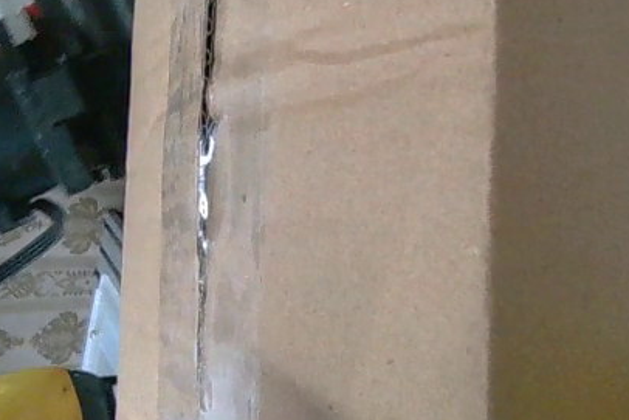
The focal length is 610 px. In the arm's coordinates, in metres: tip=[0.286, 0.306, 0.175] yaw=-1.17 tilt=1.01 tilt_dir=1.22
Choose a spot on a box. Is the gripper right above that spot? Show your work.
Box: pixel (513, 179)
Going straight down, the gripper lands at: (379, 394)
Gap right in the image ≈ 0.027 m
Gap up in the image ≈ 0.030 m
Image right, in the arm's axes = (cos(yaw), sin(yaw)) = (cos(-1.17), sin(-1.17)) = (0.390, -0.921)
Image up, in the arm's axes = (-sin(yaw), cos(yaw)) = (0.921, 0.390)
Move = gap right × image right + gap up × image up = 0.027 × (0.390, -0.921) + 0.030 × (0.921, 0.390) = (0.038, -0.013) m
New position = tip + move = (0.286, 0.306) + (0.038, -0.013) = (0.324, 0.293) m
Distance to move = √(0.038² + (-0.013)²) = 0.040 m
Lined up (within 0.02 m)? 0.040 ≥ 0.02, so no
